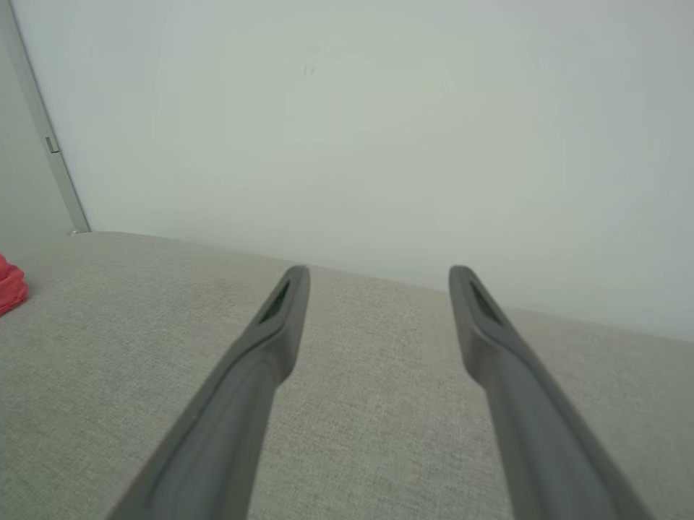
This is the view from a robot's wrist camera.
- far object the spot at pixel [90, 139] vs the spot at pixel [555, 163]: The spot at pixel [90, 139].
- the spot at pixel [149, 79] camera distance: 669 mm.
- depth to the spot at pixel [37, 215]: 841 mm.
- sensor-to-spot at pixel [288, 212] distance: 675 mm.
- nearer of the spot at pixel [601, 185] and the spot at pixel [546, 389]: The spot at pixel [546, 389].
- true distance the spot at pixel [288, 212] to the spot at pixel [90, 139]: 500 mm.
